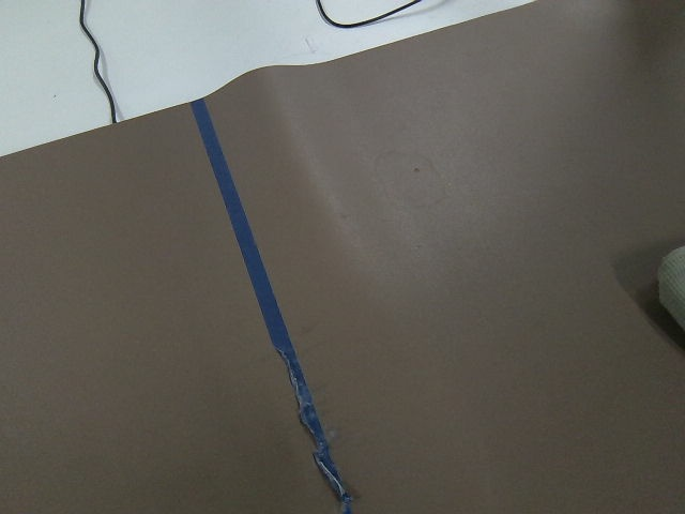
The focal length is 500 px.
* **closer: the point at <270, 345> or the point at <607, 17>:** the point at <270, 345>
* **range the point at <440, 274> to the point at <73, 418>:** 22 centimeters
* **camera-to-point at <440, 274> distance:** 30 centimeters
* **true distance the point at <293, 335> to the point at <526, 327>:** 13 centimeters
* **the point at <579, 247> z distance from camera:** 30 centimeters
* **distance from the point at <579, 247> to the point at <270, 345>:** 19 centimeters
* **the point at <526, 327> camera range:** 28 centimeters
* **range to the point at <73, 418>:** 26 centimeters
